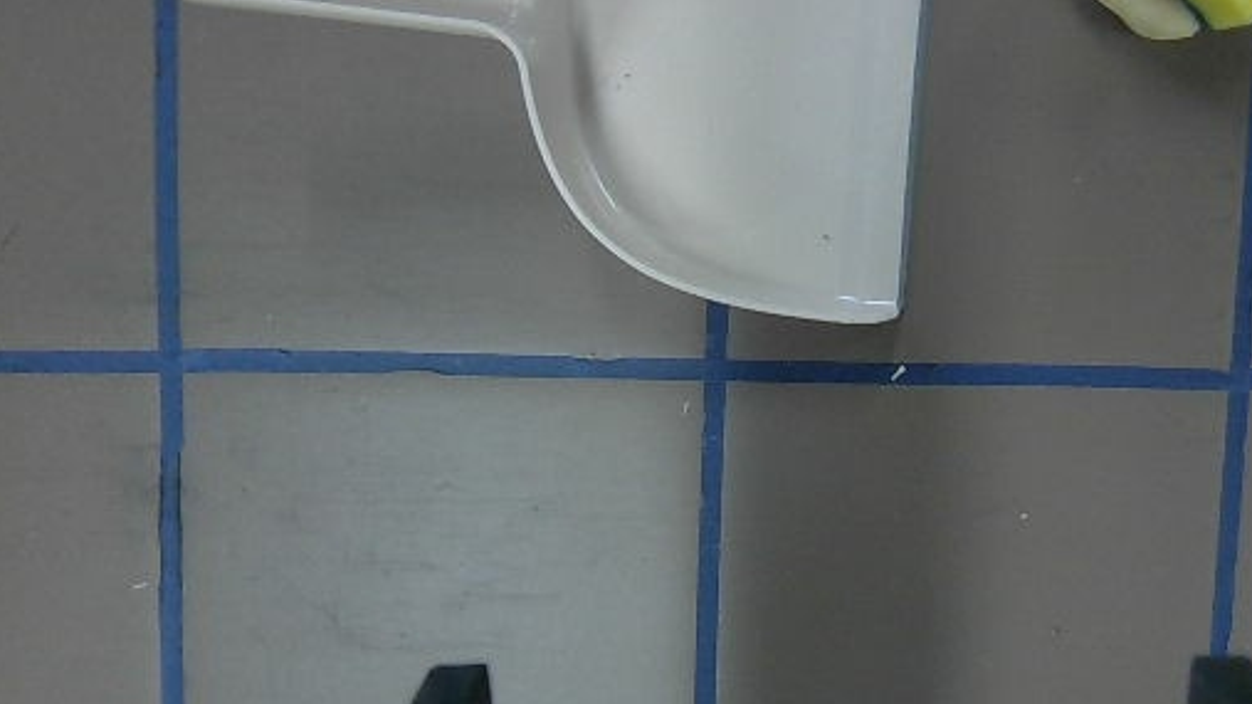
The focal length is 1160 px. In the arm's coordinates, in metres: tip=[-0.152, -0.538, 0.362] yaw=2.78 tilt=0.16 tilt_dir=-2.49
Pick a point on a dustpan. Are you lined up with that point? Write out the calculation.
Dustpan: pixel (737, 75)
Going straight down, the gripper lands at: (734, 419)
Offset right in the image ≈ 0.004 m
Offset up in the image ≈ 0.150 m
Image right, in the arm's axes = (cos(yaw), sin(yaw)) = (cos(2.78), sin(2.78)) = (-0.935, 0.354)
Image up, in the arm's axes = (-sin(yaw), cos(yaw)) = (-0.354, -0.935)
Move = offset right × image right + offset up × image up = 0.004 × (-0.935, 0.354) + 0.150 × (-0.354, -0.935) = (-0.057, -0.139) m
Target = tip + move = (-0.152, -0.538) + (-0.057, -0.139) = (-0.209, -0.677) m
Length of the move = √((-0.057)² + (-0.139)²) = 0.150 m
Lined up (within 0.02 m)? 0.150 ≥ 0.02, so no
